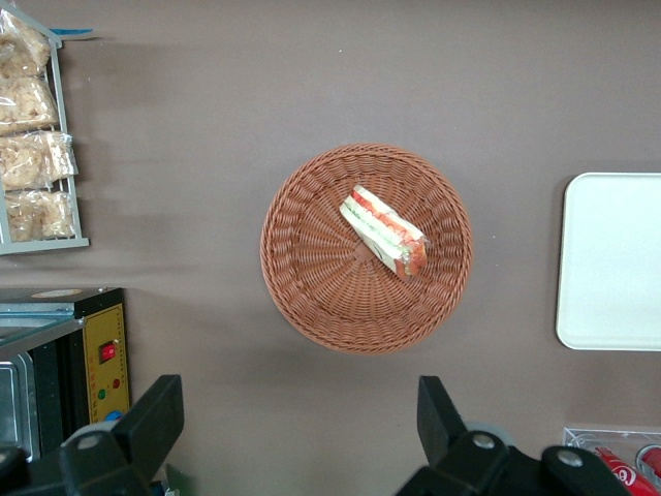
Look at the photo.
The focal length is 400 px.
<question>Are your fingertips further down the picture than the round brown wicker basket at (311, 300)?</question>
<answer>Yes.</answer>
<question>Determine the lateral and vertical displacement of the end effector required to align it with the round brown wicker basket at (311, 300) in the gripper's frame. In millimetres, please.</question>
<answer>Left 18 millimetres, down 89 millimetres.</answer>
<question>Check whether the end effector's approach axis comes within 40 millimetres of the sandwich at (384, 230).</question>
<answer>No.</answer>
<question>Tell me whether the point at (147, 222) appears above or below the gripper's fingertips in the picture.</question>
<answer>Above.</answer>
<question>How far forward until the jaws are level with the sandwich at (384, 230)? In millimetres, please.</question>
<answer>343 millimetres.</answer>
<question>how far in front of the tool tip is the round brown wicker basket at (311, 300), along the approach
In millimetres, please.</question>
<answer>426 millimetres.</answer>
